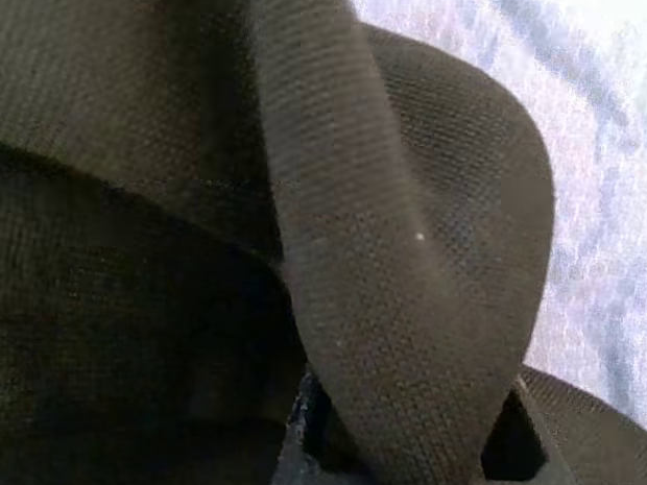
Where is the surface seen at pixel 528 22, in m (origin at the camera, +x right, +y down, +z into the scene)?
(0.075, -0.080, 0.249)

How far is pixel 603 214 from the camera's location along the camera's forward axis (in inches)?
9.36

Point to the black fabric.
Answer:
(408, 257)

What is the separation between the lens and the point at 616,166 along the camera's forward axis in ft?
0.81

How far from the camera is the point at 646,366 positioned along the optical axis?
0.22 metres

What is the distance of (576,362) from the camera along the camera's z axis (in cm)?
21.3

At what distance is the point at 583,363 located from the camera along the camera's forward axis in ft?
0.70

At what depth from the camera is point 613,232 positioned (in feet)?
0.78

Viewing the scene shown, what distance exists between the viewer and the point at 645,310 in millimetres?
231

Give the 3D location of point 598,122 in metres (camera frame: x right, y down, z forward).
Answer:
(0.102, -0.044, 0.249)

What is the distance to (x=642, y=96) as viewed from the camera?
262 millimetres
